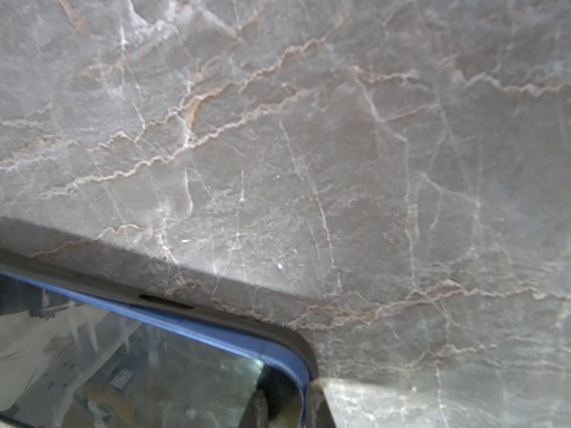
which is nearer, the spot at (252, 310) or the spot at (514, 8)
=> The spot at (514, 8).
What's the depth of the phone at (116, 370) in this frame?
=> 11.0 centimetres.
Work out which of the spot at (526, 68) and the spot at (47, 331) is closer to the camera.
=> The spot at (526, 68).
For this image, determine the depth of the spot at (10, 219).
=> 11.8 centimetres.
